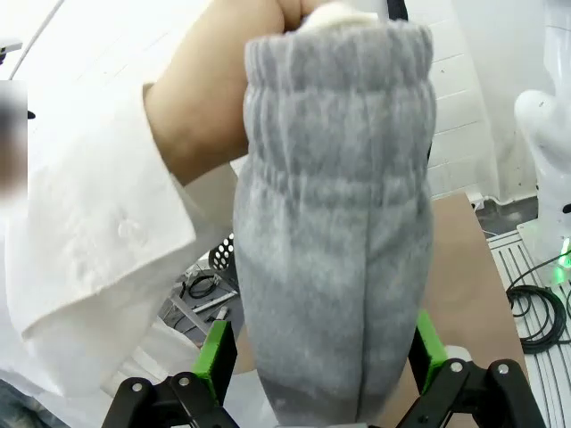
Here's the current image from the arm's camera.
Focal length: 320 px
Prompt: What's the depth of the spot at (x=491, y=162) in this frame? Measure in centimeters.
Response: About 159.0 cm

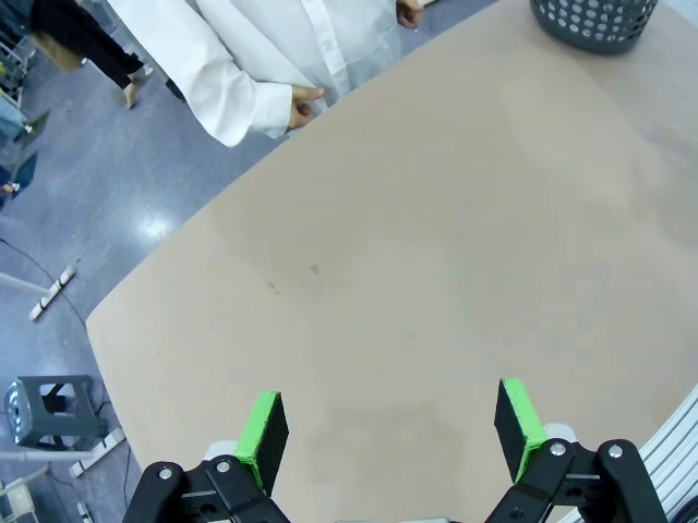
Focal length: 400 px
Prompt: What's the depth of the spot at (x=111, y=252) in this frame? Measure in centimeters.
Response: About 171.5 cm

